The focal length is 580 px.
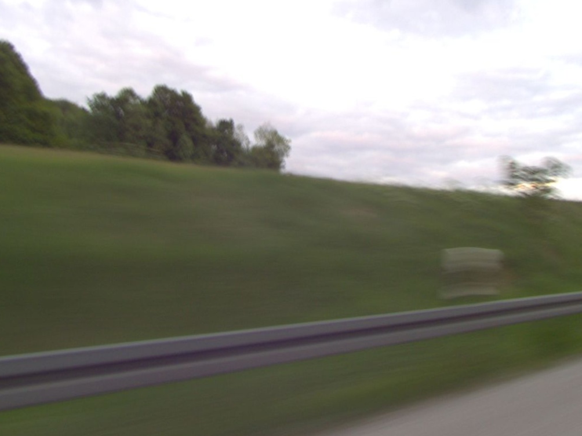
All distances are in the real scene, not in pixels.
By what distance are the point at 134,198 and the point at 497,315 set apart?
6.08 metres

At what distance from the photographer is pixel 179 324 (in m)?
7.27

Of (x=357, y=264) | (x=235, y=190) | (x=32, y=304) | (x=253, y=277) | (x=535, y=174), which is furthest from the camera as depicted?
(x=535, y=174)

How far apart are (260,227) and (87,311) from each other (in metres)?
4.77

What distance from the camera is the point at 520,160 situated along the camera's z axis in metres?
19.6

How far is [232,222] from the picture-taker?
1044 cm

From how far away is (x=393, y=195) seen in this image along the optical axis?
18008 mm

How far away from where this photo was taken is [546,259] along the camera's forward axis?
16.5 meters

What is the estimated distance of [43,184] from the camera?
9051 millimetres

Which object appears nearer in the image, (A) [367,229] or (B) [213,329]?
(B) [213,329]

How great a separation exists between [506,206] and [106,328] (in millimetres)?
17531

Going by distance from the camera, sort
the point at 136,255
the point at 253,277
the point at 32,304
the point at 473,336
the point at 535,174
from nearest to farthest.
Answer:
the point at 32,304 < the point at 473,336 < the point at 136,255 < the point at 253,277 < the point at 535,174

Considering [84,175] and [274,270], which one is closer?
[274,270]

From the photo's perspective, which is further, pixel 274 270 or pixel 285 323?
pixel 274 270

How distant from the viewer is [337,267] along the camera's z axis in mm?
10587

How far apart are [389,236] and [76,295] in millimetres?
7941

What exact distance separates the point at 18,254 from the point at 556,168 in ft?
59.6

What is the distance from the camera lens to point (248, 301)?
8236 millimetres

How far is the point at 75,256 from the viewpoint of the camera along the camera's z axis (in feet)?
24.1

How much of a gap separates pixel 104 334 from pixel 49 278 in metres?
0.98

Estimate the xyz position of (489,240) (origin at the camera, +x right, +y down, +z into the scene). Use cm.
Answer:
(542, 60, 1605)

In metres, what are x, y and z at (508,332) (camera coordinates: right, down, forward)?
(3.02, 1.54, 8.15)

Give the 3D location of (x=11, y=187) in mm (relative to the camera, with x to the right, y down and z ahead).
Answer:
(-4107, -431, 8283)
